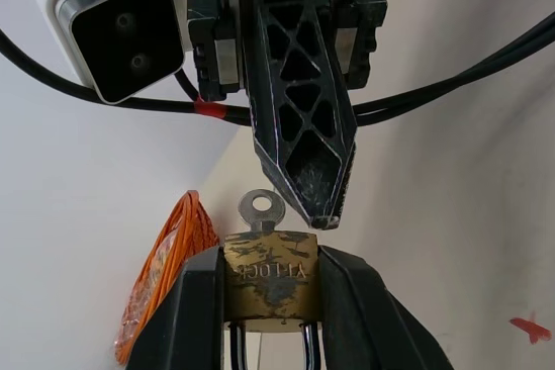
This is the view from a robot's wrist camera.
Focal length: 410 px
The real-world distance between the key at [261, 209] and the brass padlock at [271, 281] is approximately 2.3cm.
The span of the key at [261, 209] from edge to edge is 1.2cm.
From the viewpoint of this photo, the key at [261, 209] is 10.7cm away.
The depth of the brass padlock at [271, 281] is 9.1cm.
